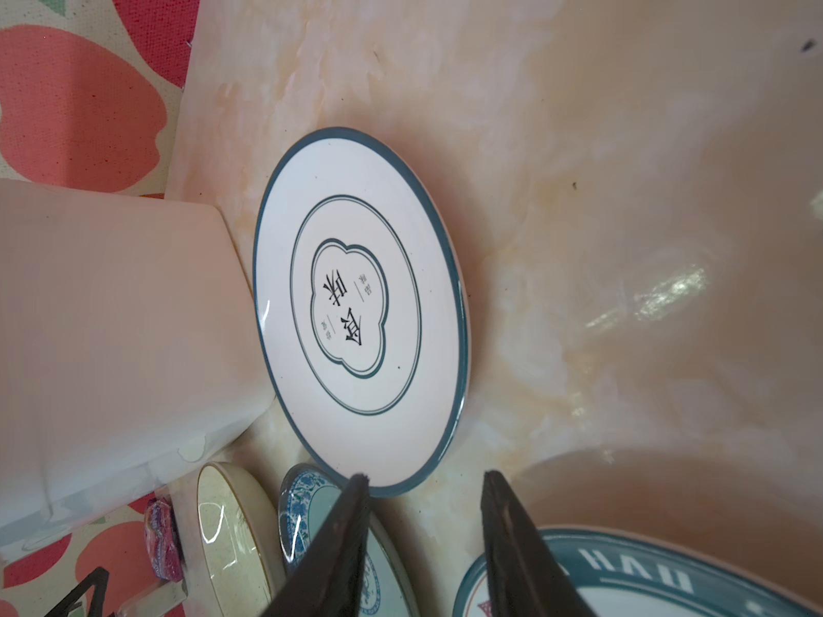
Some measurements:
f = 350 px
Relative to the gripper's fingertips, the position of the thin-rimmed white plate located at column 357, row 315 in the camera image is higher.
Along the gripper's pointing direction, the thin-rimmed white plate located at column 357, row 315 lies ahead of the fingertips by 11 centimetres.
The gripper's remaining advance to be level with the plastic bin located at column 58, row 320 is 10 centimetres.
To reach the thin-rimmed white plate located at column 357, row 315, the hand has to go left.
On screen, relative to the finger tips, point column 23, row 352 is higher.
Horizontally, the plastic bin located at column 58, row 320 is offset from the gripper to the left.
